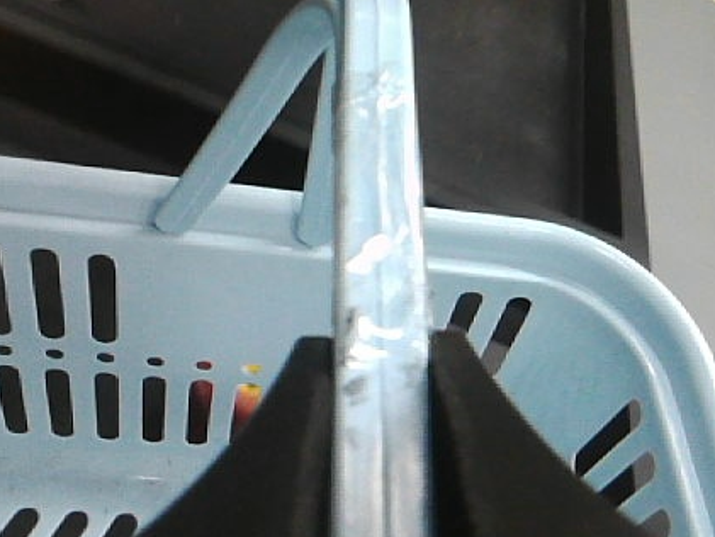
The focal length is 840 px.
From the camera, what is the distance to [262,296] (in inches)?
10.66

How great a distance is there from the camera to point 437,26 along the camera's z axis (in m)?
0.963

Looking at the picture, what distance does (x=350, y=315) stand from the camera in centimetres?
11.6

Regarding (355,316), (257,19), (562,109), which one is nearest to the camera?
(355,316)

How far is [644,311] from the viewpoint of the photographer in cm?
25.2

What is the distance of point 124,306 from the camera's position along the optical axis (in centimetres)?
27.1

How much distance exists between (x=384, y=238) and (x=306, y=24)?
7.5 centimetres

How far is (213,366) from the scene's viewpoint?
297 millimetres

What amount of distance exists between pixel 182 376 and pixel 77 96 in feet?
1.344

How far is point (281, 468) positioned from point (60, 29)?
2.035 ft

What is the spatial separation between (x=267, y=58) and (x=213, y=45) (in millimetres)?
629

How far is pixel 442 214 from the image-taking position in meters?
0.257

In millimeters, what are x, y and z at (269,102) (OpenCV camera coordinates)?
(-22, -41, 205)

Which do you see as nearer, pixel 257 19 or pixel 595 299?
pixel 595 299

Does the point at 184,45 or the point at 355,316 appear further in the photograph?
the point at 184,45

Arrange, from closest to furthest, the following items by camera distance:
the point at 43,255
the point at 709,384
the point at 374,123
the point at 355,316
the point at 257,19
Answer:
1. the point at 355,316
2. the point at 374,123
3. the point at 709,384
4. the point at 43,255
5. the point at 257,19

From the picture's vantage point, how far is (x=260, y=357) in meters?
0.294

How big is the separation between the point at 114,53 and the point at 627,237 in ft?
1.428

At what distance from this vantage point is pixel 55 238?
0.249 meters

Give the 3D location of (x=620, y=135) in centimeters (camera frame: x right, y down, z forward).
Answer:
(25.6, -12.9, 80.1)

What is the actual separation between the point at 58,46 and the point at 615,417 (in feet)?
1.673

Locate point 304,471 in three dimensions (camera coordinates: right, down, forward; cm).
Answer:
(-0.5, 1.9, 8.3)

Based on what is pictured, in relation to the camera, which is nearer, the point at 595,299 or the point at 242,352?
the point at 595,299
